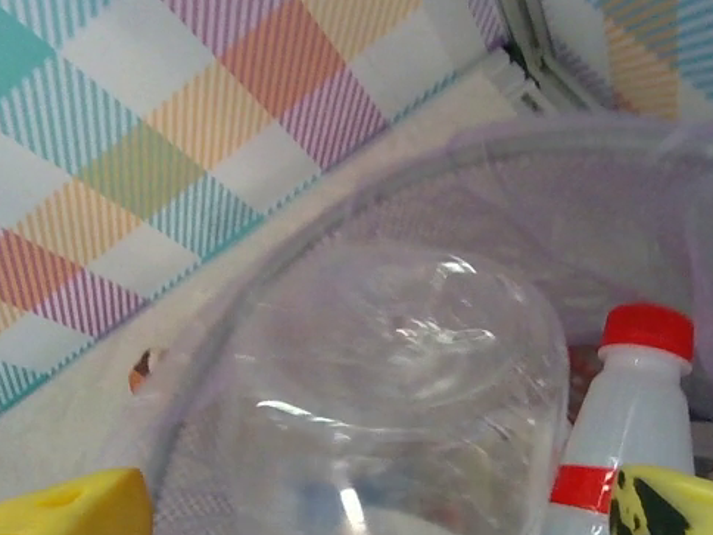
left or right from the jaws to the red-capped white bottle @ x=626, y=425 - right
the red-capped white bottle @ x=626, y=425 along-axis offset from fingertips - 75 millimetres
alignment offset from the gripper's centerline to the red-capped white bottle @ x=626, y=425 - 79 millimetres right, 49 millimetres down
